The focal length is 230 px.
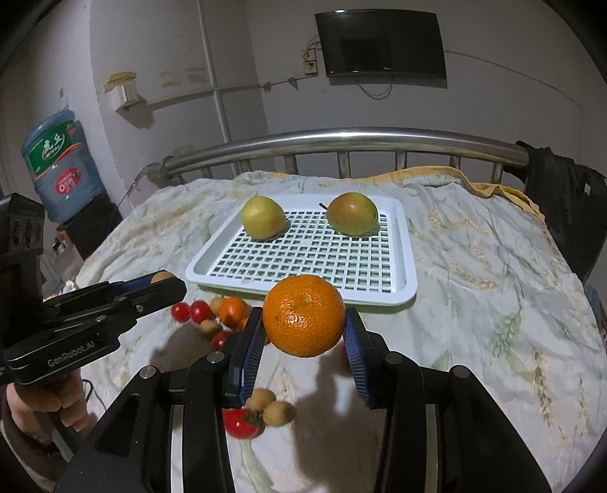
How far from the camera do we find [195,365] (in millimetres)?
71

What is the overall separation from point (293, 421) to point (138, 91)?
1023 mm

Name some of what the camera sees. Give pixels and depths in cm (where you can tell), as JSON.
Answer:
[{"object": "orange", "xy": [304, 316], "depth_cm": 9.8}, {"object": "pale quilt", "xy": [493, 303], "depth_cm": 22.3}, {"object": "blue water jug", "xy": [59, 167]}]

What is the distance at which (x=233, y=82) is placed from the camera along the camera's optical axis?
1.054 metres

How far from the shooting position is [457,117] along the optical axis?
3.489 feet

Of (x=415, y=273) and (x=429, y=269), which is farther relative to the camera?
(x=429, y=269)

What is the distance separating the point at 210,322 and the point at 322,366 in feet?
0.469

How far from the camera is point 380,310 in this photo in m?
0.263

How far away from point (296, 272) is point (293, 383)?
6.10 inches

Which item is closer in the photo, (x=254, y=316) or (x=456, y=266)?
(x=254, y=316)

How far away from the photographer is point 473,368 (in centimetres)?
17.3

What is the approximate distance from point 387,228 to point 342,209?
9.6cm

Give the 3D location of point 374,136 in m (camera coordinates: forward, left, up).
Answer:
(0.468, -0.166, 0.267)

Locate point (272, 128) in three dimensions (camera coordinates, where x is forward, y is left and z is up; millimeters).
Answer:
(1523, 215, 914)

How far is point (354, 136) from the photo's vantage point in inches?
18.99

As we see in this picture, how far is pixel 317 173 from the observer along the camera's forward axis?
159.2 cm

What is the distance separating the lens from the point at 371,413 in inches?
6.73

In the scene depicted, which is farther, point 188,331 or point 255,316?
point 188,331
